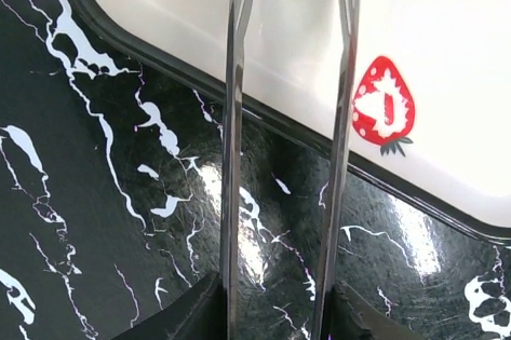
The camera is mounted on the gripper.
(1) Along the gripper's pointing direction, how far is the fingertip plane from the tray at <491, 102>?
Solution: 3.6 in.
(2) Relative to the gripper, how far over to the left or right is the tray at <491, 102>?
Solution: Right by 3.8 in.
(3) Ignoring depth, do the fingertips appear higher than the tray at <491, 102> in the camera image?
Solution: No.
